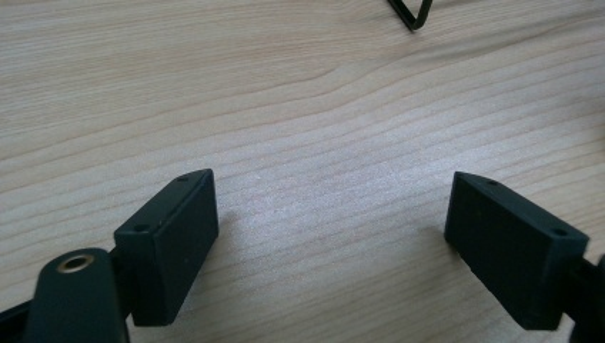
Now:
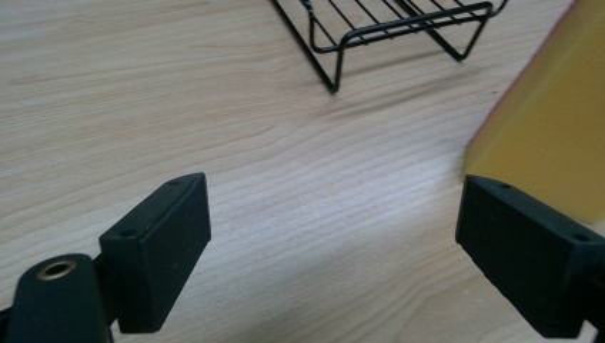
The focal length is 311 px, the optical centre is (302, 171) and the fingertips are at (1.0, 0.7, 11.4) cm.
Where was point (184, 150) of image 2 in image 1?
[214, 95]
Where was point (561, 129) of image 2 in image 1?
out of view
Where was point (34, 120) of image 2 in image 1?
[25, 49]
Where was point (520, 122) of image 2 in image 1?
out of view
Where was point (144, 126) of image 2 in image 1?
[162, 62]
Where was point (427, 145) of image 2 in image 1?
[552, 104]
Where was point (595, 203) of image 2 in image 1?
out of view
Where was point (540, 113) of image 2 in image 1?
out of view
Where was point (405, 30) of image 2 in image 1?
out of view
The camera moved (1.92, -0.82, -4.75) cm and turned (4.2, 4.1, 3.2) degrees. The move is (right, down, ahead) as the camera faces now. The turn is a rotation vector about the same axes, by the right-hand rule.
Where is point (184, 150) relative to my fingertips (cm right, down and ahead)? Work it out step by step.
In image 1: (214, 95)
Lens distortion: small
With the camera's turn undone = (214, 95) rotated by (-4.2, -4.1, -3.2) degrees = (187, 123)
Shift in y = 123 − 150 = -27 px
Pixels from centre = 123 − 171 = -48 px
Depth = (focal length × move down − pixels from centre × move ahead) / shift = (311 × (-0.82) − (-48) × (-4.75)) / (-27) = (-255.02 − 228) / (-27) = -483.02 / (-27) = 17.9 cm
Right of the camera = (x − centre x) × depth / focal length = (184 − 302) × 17.9 / 311 = -6.8 cm
Down from the camera = (y − centre y) × depth / focal length = (150 − 171) × 17.9 / 311 = -1.2 cm
From the fingertips = (right, down, depth) − fingertips = (-6.8, -1.2, 17.9) − (1.0, 0.7, 11.4) = (-7.8, -1.9, 6.5) cm
Would closing now pinch that exact spot? no
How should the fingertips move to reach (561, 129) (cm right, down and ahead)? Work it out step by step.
In image 1: out of view, so can't triangulate
Depth by eye ≈ 12.5 cm
Right of the camera = (x − centre x) × depth / focal length = (561 − 302) × 12.5 / 311 = 10.4 cm
Down from the camera = (y − centre y) × depth / focal length = (129 − 171) × 12.5 / 311 = -1.7 cm
From the fingertips = (right, down, depth) − fingertips = (10.4, -1.7, 12.5) − (1.0, 0.7, 11.4) = (9.4, -2.4, 1.1) cm
Would closing now pinch that exact spot? no
